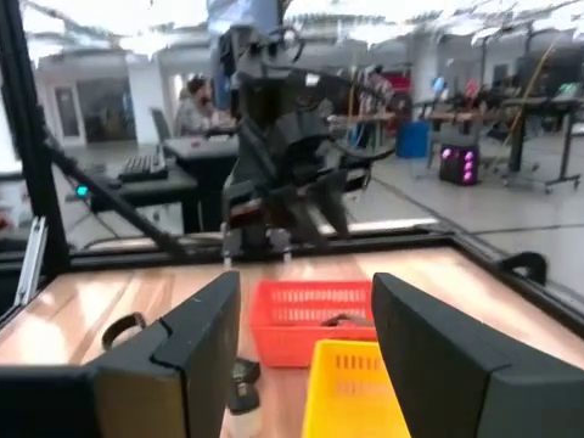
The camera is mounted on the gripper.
How much distance separates the camera from the spot at pixel (459, 211) in meters?
3.50 m.

Can you measure the spot at pixel (567, 198) to the spot at pixel (442, 355) in meters?
4.44 m.

Are the camera and the spot at pixel (366, 24) less than 10 m apart? Write 1 for yes and 0 for no.
1

What's the depth of the spot at pixel (567, 198) in this frame in meters?
3.74 m.

